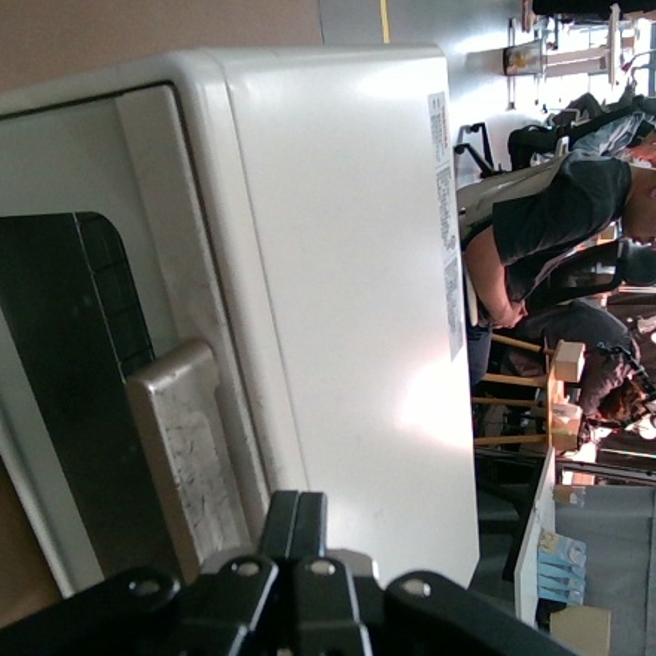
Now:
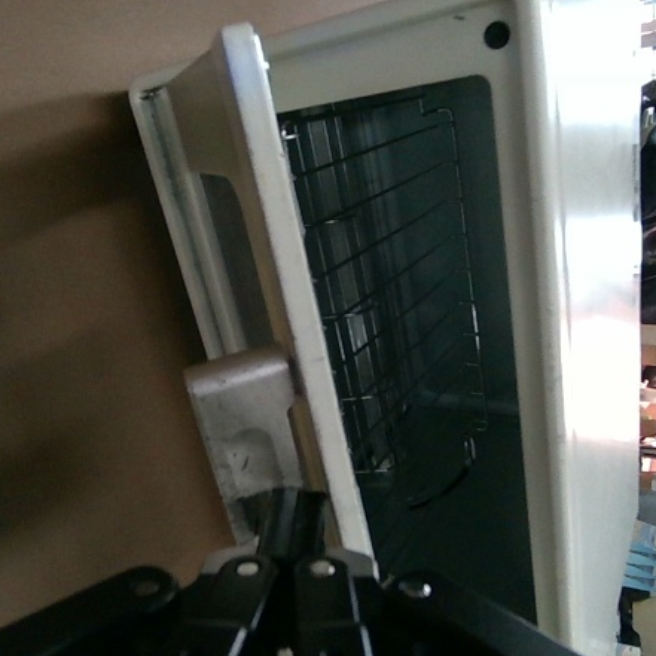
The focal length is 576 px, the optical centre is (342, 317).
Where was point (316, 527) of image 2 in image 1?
on the gripper
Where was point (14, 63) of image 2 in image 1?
out of view
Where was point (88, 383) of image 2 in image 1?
out of view
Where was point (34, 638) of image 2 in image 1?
on the gripper
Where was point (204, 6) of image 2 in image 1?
[2, 39]
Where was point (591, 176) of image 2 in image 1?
[334, 251]
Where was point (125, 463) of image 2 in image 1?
out of view
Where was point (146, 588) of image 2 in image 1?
on the gripper
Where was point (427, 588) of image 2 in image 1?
on the gripper
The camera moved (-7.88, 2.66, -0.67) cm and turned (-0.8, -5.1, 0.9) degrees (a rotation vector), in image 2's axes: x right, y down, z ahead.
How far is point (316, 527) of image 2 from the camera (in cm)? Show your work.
In image 1: it moves with the camera, so can't triangulate
Estimated depth ≈ 12.8 cm
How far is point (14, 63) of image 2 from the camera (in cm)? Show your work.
In image 1: out of view, so can't triangulate
Estimated depth ≈ 24.2 cm
